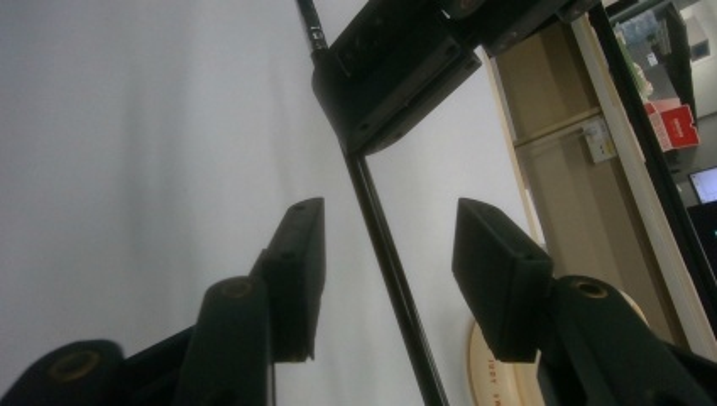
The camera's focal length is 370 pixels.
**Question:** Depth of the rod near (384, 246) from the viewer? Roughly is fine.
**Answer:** From the viewpoint of this photo, the rod near (384, 246) is 4 inches away.

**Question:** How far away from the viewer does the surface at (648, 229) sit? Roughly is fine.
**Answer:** The surface at (648, 229) sits 42 inches from the camera.

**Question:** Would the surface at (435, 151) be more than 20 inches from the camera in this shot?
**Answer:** no

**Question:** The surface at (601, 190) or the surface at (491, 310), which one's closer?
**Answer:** The nearer to the camera, of the surface at (491, 310) and the surface at (601, 190), is the surface at (491, 310).

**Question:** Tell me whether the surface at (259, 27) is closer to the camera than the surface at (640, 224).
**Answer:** yes

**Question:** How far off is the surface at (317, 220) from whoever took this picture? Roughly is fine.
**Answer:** The distance from the camera to the surface at (317, 220) is 4 inches.

